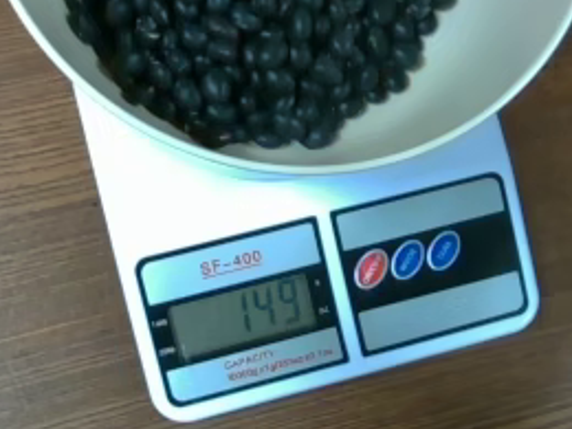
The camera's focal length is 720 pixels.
Verify: width of the display located at x=258, y=311 > 0.8 centimeters? Answer yes or no.
yes
What's the camera depth reading for the scale, in centimeters? Use a full sentence.
The estimated depth of the scale from the camera is 26.3 centimeters.
Find the distance between the display located at x=258, y=311 and the camera. [centimeters] Use a full sentence.
From the viewpoint of this photo, the display located at x=258, y=311 is 26.1 centimeters away.
How long is it, the display located at x=258, y=311, in centimeters? Use a full sentence.
Judging from the image, the display located at x=258, y=311 is about 5.1 centimeters long.
